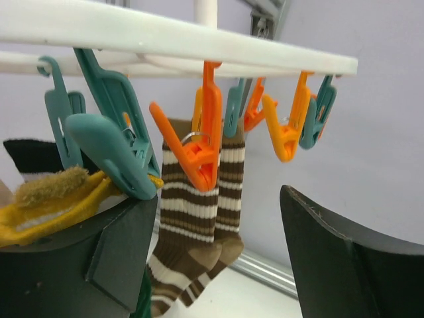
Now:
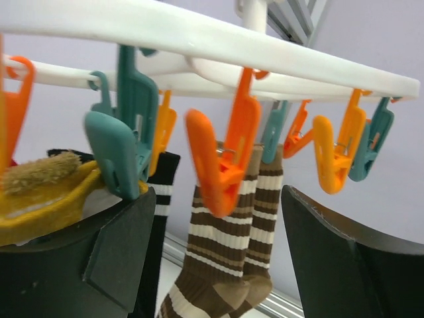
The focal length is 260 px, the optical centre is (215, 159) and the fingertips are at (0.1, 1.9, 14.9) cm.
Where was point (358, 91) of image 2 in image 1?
[305, 72]
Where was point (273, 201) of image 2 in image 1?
[238, 172]
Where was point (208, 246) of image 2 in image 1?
[180, 217]
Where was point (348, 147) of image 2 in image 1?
[297, 121]
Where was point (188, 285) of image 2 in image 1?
[165, 253]
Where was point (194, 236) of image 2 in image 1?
[166, 211]
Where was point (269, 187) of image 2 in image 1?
[233, 160]
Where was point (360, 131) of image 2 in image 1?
[306, 108]
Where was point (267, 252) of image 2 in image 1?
[237, 218]
